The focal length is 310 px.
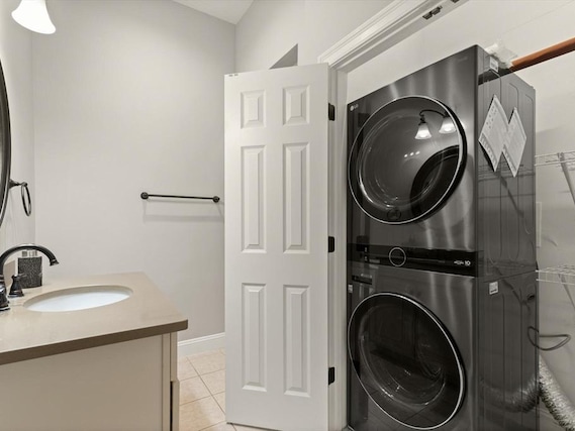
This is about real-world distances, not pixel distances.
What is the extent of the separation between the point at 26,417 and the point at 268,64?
243 centimetres

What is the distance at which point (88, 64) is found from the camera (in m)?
2.22

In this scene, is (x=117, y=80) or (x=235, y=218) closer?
(x=235, y=218)

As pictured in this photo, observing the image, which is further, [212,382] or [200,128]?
[200,128]

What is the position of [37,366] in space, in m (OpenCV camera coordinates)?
(-0.56, 0.34, 0.69)

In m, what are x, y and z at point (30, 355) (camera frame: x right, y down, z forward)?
(-0.56, 0.31, 0.67)

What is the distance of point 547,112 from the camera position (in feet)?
5.01

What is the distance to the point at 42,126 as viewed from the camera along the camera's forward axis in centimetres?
205

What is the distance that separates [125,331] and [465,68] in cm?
138

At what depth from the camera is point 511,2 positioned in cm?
157

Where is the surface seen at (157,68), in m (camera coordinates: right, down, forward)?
(-1.05, -1.18, 2.49)

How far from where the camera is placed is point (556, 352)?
1.48 metres

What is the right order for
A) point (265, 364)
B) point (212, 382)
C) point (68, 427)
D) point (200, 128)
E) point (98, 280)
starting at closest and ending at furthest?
point (68, 427) → point (98, 280) → point (265, 364) → point (212, 382) → point (200, 128)

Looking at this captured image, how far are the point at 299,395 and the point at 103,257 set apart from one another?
65.7 inches

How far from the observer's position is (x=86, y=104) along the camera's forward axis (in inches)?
87.1

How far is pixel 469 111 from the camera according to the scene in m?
1.13

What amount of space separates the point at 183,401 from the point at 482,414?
5.57 ft

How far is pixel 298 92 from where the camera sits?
168 centimetres

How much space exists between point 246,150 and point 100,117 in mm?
1292

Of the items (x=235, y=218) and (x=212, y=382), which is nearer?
(x=235, y=218)

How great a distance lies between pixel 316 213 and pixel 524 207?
36.2 inches

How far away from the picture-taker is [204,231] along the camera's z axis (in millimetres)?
2710

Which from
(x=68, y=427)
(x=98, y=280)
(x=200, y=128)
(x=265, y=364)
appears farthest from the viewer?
(x=200, y=128)
